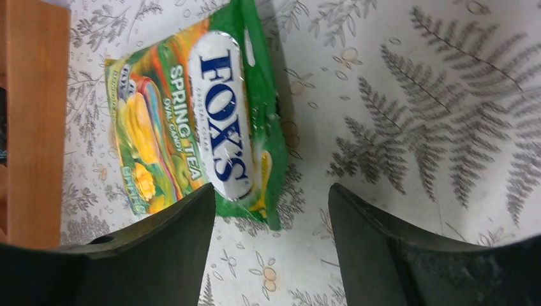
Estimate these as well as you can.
Sideways distance, fingertips to the green candy bag at (x=192, y=86) (mm)? Answer: It's 48 mm left.
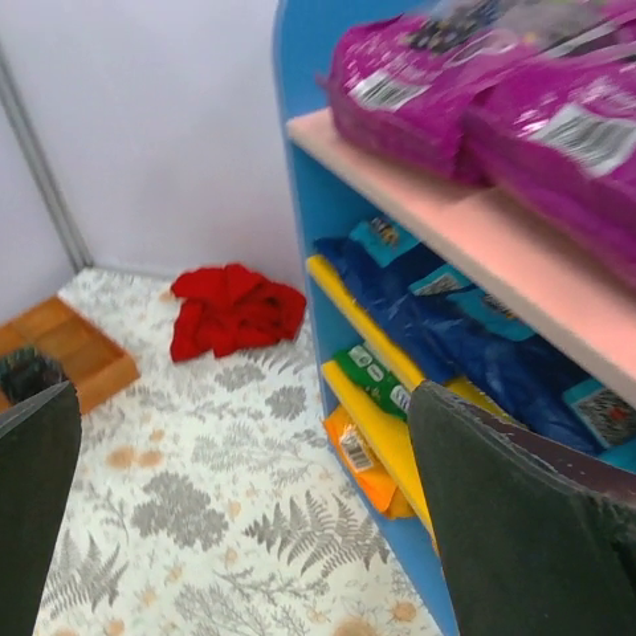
Sideways distance, fingertips to the yellow board at (x=383, y=429) (mm)? Answer: It's 126 mm right.
